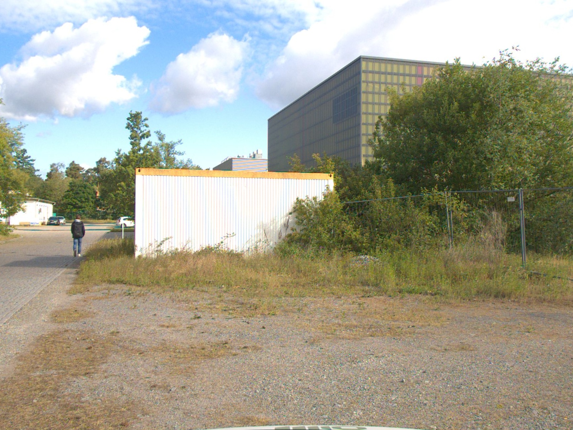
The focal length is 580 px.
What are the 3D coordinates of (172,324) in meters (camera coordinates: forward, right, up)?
(8.07, -1.59, -1.45)

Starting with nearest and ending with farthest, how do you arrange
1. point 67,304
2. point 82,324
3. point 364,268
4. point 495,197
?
point 82,324 < point 67,304 < point 364,268 < point 495,197

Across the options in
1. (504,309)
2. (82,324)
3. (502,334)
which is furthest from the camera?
(504,309)

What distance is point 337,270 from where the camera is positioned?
14904mm

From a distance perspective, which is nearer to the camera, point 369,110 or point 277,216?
point 277,216

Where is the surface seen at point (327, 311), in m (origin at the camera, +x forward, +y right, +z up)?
(9.21, 0.65, -1.46)

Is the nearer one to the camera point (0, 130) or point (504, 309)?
point (504, 309)

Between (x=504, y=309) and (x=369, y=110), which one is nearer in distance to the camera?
(x=504, y=309)

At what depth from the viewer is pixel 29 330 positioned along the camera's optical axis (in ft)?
25.5

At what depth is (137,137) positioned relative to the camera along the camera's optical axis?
72187 millimetres

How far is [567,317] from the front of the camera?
8.52 m

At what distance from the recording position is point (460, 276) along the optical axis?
12591mm

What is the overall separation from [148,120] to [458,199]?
58261mm

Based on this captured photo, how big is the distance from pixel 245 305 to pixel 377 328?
9.24ft

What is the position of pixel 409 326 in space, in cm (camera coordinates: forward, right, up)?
(797, 170, -147)

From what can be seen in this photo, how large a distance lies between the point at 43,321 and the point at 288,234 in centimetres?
1013

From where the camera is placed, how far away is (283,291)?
11.4 metres

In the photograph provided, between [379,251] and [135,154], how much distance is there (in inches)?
2391

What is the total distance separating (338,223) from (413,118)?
223 inches

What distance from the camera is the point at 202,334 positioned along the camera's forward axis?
24.4 ft

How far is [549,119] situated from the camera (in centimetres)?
1871

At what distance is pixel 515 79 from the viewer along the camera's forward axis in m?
19.0

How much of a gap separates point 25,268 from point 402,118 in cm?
1549
